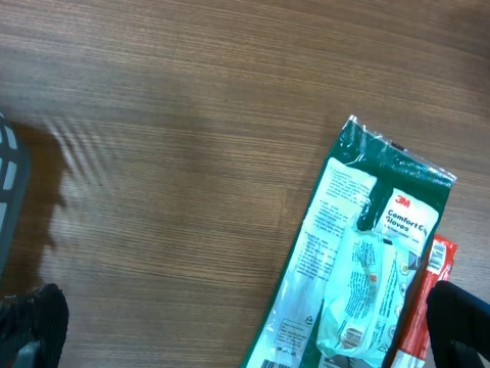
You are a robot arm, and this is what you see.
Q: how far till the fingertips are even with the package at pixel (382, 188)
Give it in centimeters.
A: approximately 22.1 centimetres
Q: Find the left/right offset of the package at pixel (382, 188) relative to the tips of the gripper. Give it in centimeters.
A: right: 12.6 centimetres
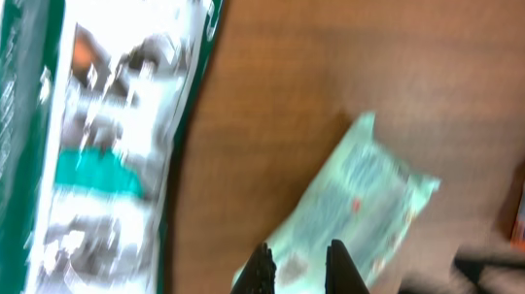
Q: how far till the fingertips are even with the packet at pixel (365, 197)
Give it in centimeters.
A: approximately 8.4 centimetres
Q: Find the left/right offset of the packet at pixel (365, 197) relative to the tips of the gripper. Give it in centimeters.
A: right: 3.4 centimetres
